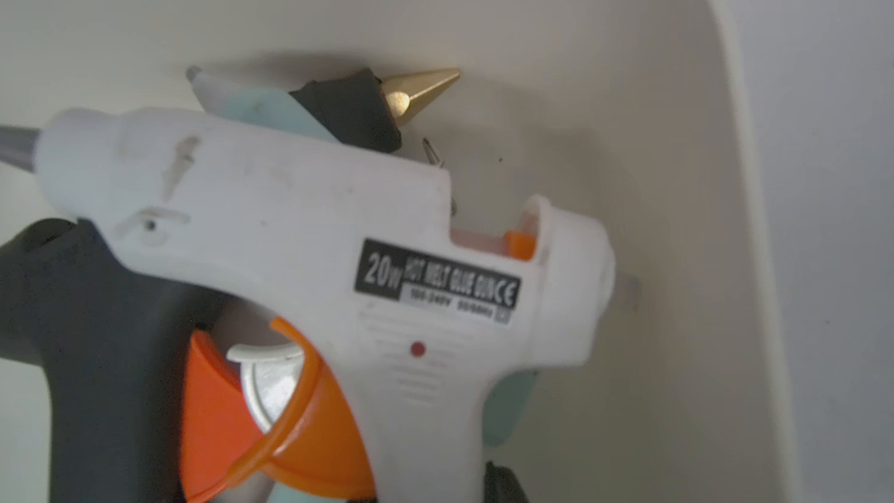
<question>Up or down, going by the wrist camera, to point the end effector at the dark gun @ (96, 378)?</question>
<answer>Up.</answer>
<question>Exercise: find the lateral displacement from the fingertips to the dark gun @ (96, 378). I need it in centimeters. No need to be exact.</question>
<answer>8 centimeters left.</answer>
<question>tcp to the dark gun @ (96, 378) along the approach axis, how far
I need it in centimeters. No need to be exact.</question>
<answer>Approximately 2 centimeters.</answer>
